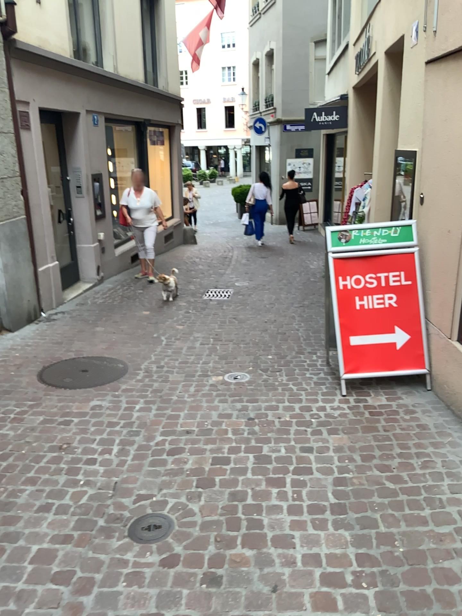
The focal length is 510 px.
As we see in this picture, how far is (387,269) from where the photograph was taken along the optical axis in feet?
12.1

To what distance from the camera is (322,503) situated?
2.41 metres

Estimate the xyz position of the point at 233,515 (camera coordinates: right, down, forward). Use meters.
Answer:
(0.02, 0.99, 2.38)

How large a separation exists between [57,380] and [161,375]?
2.64ft

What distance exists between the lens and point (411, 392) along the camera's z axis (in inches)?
142

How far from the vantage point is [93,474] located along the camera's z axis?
9.06ft

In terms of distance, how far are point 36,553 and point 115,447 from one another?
2.89 ft

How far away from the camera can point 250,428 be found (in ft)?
10.5

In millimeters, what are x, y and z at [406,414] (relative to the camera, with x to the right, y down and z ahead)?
(1119, 714, 3260)

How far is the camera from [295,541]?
2180 millimetres

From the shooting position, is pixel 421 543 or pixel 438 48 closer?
pixel 421 543

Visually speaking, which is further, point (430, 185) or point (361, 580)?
point (430, 185)

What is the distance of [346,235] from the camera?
3.74 m

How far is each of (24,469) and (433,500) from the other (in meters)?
2.10

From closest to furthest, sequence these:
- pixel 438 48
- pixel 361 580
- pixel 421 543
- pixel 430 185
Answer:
1. pixel 361 580
2. pixel 421 543
3. pixel 438 48
4. pixel 430 185

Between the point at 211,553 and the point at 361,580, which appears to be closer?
the point at 361,580

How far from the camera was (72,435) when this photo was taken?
318 centimetres

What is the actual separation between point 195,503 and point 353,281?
196 cm

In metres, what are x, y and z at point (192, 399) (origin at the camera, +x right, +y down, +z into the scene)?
(-0.27, 0.70, 3.68)

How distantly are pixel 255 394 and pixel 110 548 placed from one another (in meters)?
1.70

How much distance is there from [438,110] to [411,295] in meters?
1.26

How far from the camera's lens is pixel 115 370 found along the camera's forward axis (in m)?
4.25

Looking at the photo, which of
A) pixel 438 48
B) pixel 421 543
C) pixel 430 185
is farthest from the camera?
pixel 430 185
